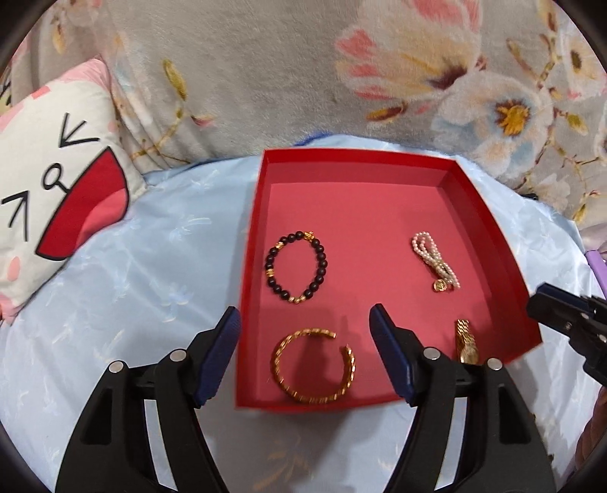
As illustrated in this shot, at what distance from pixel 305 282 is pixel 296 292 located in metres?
0.013

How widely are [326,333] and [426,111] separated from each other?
0.291 m

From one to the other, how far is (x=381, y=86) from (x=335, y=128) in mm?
91

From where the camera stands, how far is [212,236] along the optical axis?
234mm

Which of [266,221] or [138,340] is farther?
[266,221]

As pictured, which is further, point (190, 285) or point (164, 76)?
point (164, 76)

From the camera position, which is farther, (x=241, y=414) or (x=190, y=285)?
(x=190, y=285)

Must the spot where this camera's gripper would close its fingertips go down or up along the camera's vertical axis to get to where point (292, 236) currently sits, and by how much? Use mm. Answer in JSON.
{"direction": "up", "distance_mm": 44}

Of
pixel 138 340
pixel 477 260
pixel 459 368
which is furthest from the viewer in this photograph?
pixel 477 260

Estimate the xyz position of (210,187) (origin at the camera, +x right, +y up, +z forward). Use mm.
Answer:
(-123, 78, 284)

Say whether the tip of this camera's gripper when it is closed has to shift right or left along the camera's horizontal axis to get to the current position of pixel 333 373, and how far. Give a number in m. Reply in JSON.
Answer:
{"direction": "right", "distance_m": 0.022}

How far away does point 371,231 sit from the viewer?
0.232m

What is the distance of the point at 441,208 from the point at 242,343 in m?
0.266

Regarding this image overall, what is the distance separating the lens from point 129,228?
0.734ft

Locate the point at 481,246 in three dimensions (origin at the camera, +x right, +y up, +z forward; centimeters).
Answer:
(19.7, 0.0, 20.3)

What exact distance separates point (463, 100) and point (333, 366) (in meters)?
0.339

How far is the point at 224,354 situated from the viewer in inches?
3.40

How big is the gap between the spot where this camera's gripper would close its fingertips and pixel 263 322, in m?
0.061

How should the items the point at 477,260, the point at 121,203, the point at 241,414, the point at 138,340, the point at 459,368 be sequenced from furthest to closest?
the point at 121,203
the point at 477,260
the point at 138,340
the point at 241,414
the point at 459,368

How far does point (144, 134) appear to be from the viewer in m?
0.306

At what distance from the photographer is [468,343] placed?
14.9 cm

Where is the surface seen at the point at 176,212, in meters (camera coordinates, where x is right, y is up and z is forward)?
(-0.155, 0.041, 0.254)

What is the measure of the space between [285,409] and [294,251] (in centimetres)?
14.1

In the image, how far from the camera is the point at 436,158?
0.796ft

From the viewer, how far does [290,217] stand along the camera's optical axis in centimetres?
24.3

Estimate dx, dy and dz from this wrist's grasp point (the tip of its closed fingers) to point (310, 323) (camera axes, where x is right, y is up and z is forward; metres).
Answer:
(0.005, -0.026, 0.046)

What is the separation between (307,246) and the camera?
22.0 centimetres
